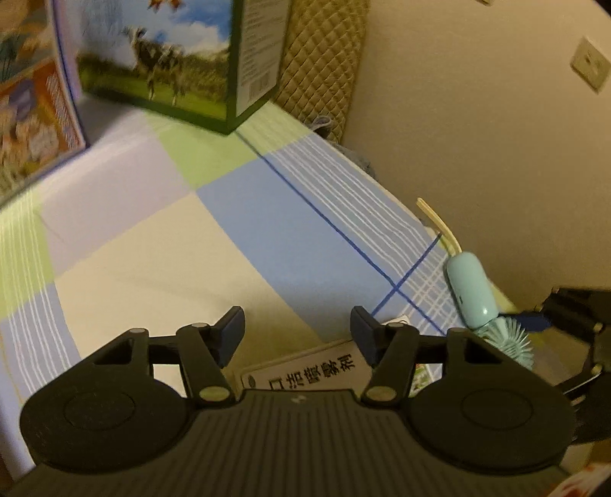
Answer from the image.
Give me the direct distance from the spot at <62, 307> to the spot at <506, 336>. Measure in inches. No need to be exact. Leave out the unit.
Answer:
13
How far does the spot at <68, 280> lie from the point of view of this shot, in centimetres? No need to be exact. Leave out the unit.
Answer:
17
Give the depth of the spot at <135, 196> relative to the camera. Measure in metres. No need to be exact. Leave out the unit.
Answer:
0.22
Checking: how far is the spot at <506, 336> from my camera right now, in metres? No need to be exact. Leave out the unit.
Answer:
0.17
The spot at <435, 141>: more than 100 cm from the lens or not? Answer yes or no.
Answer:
no
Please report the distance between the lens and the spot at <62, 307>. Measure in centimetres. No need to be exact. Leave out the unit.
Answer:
16
